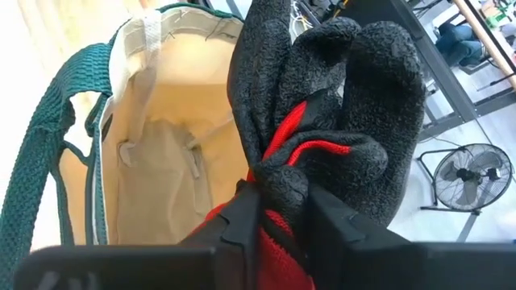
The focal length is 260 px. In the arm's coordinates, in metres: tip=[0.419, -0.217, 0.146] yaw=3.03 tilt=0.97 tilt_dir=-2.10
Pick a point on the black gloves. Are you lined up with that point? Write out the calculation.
Black gloves: at (339, 97)
Spot straight below the gripper: (281, 190)
Gap right in the picture ~ 0.009 m
Gap up in the picture ~ 0.033 m
Picture right, in the arm's axes = (cos(yaw), sin(yaw)) = (cos(3.03), sin(3.03)) = (-0.994, 0.111)
Picture up, in the arm's axes = (-sin(yaw), cos(yaw)) = (-0.111, -0.994)
Move = gap right * picture right + gap up * picture up = 0.009 * (-0.994, 0.111) + 0.033 * (-0.111, -0.994) = (-0.013, -0.032) m
New position = tip + move = (0.419, -0.217) + (-0.013, -0.032) = (0.406, -0.249) m
Length of the move = sqrt((-0.013)**2 + (-0.032)**2) = 0.035 m
Lined up (within 0.02 m)? 0.035 >= 0.02, so no
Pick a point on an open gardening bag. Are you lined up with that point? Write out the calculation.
Open gardening bag: at (162, 162)
Spot straight below the gripper: (281, 190)
Gap right in the picture ~ -0.026 m
Gap up in the picture ~ 0.064 m
Picture right, in the arm's axes = (cos(yaw), sin(yaw)) = (cos(3.03), sin(3.03)) = (-0.994, 0.111)
Picture up, in the arm's axes = (-sin(yaw), cos(yaw)) = (-0.111, -0.994)
Move = gap right * picture right + gap up * picture up = -0.026 * (-0.994, 0.111) + 0.064 * (-0.111, -0.994) = (0.019, -0.067) m
New position = tip + move = (0.419, -0.217) + (0.019, -0.067) = (0.438, -0.284) m
Length of the move = sqrt(0.019**2 + (-0.067)**2) = 0.070 m
Lined up (within 0.02 m)? 0.070 >= 0.02, so no
